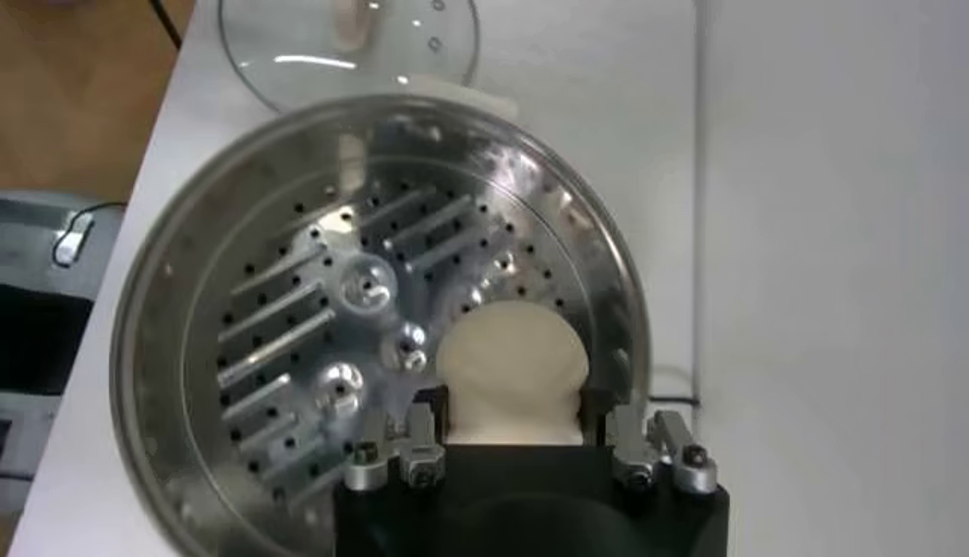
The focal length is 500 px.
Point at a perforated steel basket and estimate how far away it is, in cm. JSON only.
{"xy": [388, 214], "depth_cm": 36.7}
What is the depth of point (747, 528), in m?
0.474
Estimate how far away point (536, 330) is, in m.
0.232
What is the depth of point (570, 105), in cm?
59.2
